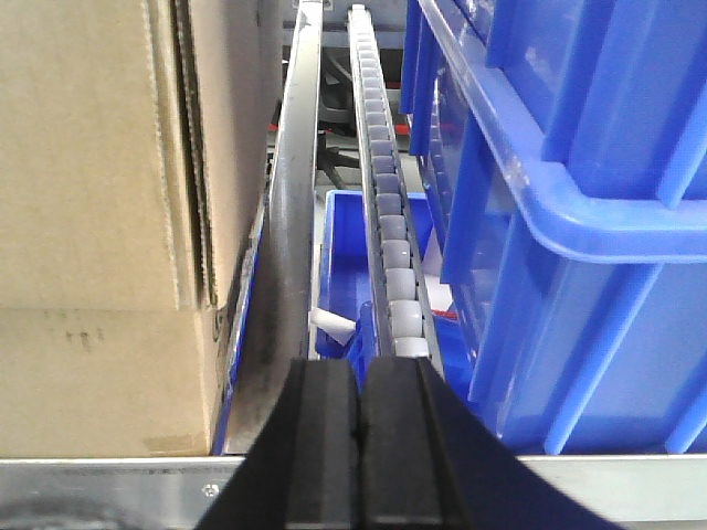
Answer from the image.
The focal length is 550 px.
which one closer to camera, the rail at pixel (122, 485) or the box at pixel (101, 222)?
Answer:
the box
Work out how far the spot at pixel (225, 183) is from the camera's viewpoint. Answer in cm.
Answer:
22.3 centimetres
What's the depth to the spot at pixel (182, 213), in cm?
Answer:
17.8 centimetres
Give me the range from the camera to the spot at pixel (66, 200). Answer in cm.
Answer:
16.9 centimetres
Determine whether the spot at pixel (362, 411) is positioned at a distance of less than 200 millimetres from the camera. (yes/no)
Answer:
yes
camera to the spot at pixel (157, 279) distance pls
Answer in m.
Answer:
0.190 metres
